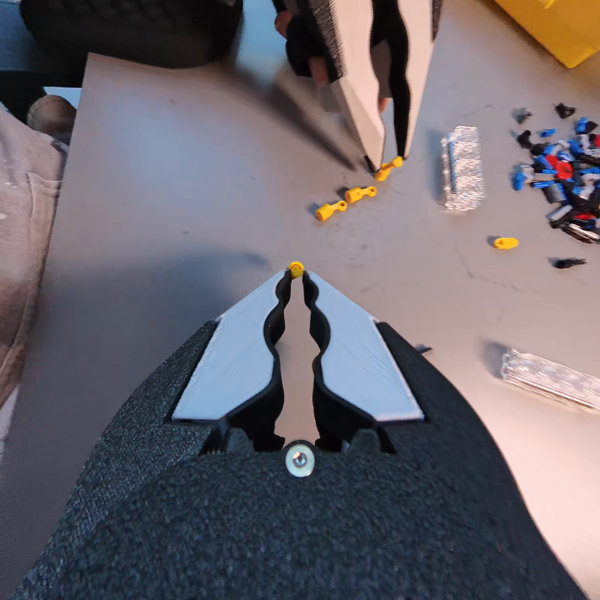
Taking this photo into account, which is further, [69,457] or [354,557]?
[69,457]

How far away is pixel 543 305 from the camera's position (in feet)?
0.64

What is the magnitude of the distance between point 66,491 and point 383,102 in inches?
13.50

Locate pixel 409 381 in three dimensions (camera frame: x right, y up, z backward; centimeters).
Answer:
(3.2, -2.4, -7.4)

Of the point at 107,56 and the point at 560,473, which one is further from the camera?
the point at 107,56

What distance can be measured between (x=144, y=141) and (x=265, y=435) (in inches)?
9.31

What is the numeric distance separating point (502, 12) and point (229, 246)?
392 millimetres

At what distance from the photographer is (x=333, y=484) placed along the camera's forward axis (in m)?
0.05

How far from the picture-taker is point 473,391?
17.6 cm

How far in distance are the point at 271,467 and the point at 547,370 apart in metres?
0.20

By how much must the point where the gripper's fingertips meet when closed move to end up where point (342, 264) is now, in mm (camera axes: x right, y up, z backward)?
(32, 12, -37)

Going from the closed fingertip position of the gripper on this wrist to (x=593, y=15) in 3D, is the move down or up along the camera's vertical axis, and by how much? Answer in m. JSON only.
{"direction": "up", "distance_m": 0.232}

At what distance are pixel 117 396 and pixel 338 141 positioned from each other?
25.1 centimetres

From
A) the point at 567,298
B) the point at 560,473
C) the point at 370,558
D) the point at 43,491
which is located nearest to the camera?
the point at 370,558

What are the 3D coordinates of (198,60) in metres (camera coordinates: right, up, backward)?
(-0.086, 0.204, -0.214)

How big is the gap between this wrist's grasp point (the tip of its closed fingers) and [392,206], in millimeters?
111

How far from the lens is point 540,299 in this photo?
0.20 m

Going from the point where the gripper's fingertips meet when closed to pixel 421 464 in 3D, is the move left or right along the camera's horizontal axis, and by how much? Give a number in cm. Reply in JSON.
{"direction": "right", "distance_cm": 2.7}

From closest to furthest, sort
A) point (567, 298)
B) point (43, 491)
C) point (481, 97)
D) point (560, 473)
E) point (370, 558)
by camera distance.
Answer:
point (370, 558) → point (43, 491) → point (560, 473) → point (567, 298) → point (481, 97)

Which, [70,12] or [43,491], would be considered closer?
[43,491]

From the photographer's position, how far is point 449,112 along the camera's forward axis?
0.764 ft

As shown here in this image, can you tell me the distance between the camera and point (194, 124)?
20.7 cm

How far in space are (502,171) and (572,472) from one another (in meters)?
0.23

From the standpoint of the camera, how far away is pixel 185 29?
206mm

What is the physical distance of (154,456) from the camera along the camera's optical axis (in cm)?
5.6

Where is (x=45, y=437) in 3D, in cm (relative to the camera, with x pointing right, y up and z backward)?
(-14.9, -8.1, -14.8)

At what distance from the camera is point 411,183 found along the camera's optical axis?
8.33 inches
